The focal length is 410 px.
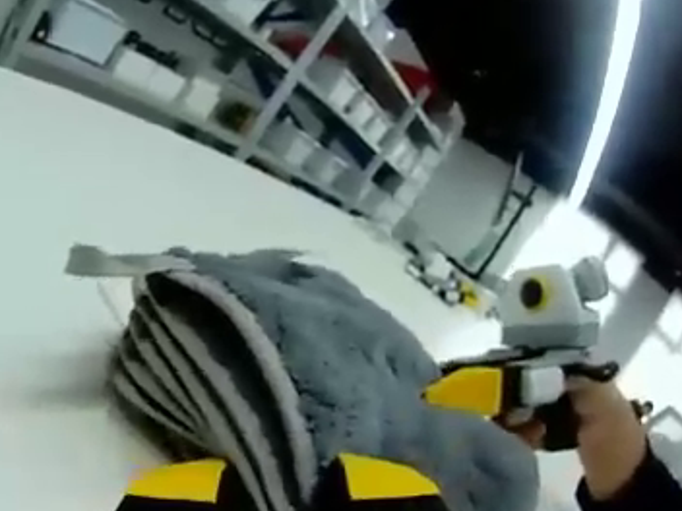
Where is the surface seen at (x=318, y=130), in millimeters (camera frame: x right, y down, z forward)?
(-181, -1141, 3644)

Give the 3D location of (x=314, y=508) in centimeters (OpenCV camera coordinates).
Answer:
(-0.5, 6.8, 9.5)

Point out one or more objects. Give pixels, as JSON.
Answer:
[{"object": "towel", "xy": [316, 376]}]

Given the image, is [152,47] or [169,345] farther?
[152,47]

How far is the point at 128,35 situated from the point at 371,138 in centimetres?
205.5

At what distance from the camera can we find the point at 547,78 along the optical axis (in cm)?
331.7

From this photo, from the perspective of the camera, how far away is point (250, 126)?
7.676ft

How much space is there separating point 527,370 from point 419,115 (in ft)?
12.304

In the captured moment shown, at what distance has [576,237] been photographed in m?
5.100

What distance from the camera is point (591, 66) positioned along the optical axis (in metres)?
2.676

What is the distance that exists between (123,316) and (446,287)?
100.5cm

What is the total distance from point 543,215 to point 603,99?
10.170 ft

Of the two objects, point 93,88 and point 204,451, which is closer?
point 204,451

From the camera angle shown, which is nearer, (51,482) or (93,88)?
(51,482)

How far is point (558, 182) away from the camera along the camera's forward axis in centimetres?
529.9

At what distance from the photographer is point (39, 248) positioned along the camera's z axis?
17.7 centimetres

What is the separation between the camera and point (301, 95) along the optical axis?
10.432 ft

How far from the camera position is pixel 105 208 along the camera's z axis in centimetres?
27.5
